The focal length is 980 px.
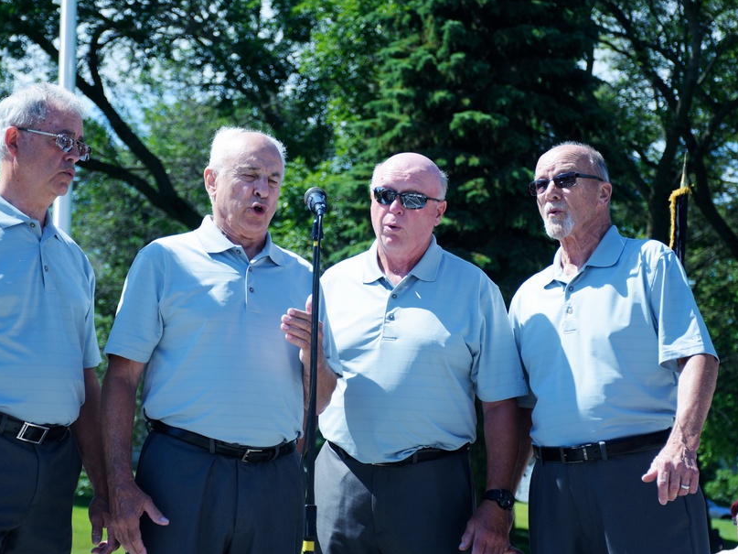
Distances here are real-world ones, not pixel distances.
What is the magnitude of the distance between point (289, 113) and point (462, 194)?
20.0 feet

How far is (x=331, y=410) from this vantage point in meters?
4.37

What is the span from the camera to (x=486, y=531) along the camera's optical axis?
4.12 metres

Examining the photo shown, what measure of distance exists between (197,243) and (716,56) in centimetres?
1795

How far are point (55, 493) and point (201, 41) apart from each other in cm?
1588

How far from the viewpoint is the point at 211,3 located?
1836 cm

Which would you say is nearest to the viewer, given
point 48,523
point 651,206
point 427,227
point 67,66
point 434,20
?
point 48,523

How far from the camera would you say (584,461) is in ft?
13.2

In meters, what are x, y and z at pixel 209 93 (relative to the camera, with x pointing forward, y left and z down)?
(19.09, 3.11, -3.57)

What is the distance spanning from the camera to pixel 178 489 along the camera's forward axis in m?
3.60

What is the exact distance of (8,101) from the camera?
12.5 ft

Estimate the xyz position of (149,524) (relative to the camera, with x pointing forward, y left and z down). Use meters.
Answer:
(3.62, 0.81, 0.91)

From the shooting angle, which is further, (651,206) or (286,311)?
(651,206)

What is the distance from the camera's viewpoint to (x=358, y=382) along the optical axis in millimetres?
4303

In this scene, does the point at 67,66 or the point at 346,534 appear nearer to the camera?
the point at 346,534

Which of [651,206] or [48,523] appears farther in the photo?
[651,206]

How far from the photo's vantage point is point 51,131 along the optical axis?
149 inches

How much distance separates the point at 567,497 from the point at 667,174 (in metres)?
16.1

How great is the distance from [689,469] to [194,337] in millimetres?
1940

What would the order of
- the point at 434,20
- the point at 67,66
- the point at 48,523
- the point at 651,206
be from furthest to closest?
the point at 651,206, the point at 434,20, the point at 67,66, the point at 48,523

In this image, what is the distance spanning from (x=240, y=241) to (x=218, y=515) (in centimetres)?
110

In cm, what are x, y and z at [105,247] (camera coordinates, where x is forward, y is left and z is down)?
(2084, 562, -62)

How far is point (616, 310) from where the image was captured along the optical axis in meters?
4.16
